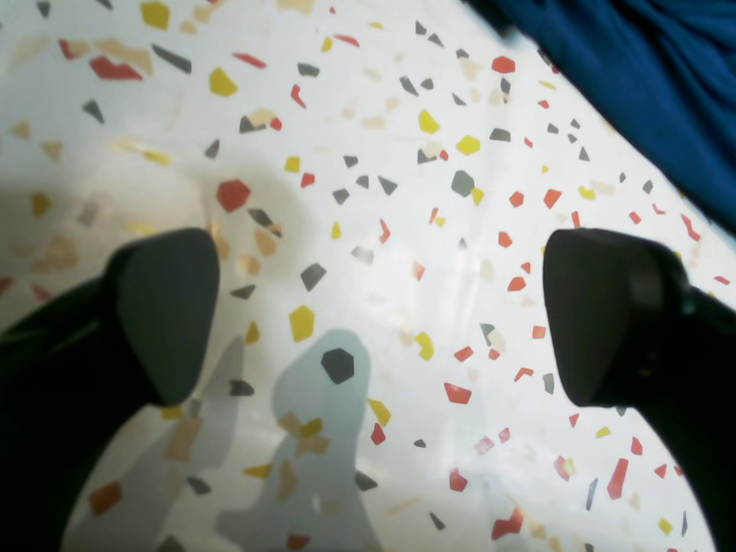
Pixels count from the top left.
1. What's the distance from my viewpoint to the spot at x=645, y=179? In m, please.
Roughly 0.256 m from the viewpoint.
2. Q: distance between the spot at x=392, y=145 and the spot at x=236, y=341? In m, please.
Around 0.118 m.
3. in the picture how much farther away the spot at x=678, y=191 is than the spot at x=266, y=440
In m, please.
Around 0.101 m deeper.
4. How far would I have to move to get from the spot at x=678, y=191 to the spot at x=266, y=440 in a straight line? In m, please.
Looks like 0.289 m.
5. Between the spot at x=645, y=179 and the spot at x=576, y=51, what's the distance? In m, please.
approx 0.091 m
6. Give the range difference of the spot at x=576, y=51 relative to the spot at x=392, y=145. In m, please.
0.046 m, approximately.
